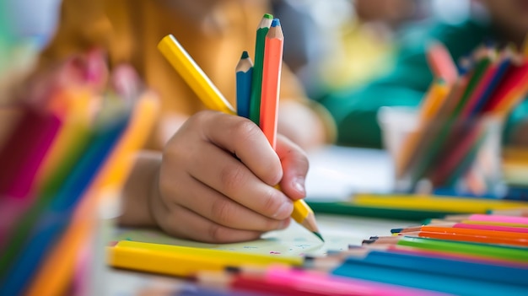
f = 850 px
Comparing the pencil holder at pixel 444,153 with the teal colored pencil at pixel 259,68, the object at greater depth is the pencil holder.
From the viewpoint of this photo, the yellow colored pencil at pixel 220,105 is 50.6 cm away.
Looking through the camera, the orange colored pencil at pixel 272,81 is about 47.6 cm away.
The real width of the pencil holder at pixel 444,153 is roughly 6.6 cm.
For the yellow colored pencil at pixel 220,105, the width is 0.8 cm.
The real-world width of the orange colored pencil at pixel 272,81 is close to 0.9 cm.
